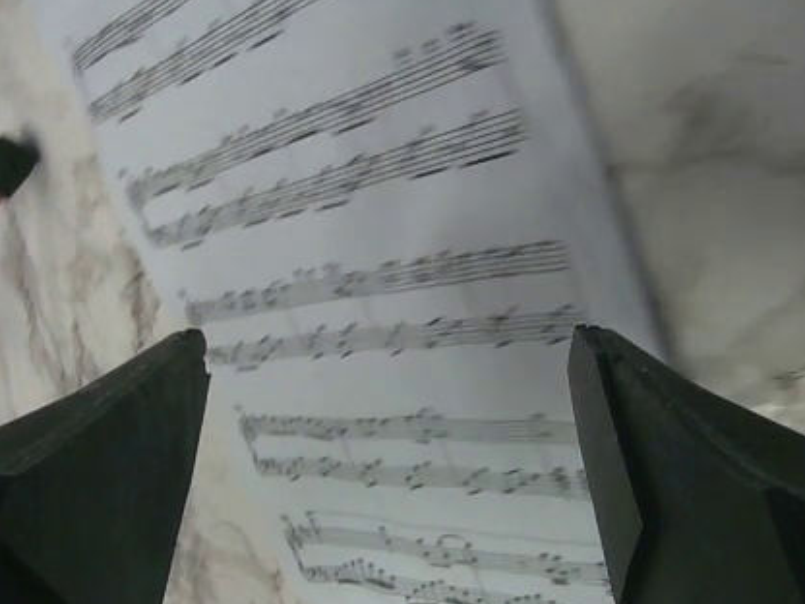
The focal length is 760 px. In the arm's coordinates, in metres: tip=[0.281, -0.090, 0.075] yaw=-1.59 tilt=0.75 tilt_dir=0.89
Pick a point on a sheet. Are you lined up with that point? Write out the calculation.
Sheet: pixel (293, 16)
Going straight down, the gripper lands at: (538, 241)
Gap right in the picture ≈ -0.077 m
Gap up in the picture ≈ 0.050 m
Picture right, in the arm's axes = (cos(yaw), sin(yaw)) = (cos(-1.59), sin(-1.59)) = (-0.019, -1.000)
Picture up, in the arm's axes = (-sin(yaw), cos(yaw)) = (1.000, -0.019)
Move = gap right × picture right + gap up × picture up = -0.077 × (-0.019, -1.000) + 0.050 × (1.000, -0.019) = (0.051, 0.076) m
Goal = tip + move = (0.281, -0.090) + (0.051, 0.076) = (0.332, -0.014) m
Length of the move = √(0.051² + 0.076²) = 0.092 m
Lined up (within 0.02 m)? 0.092 ≥ 0.02, so no
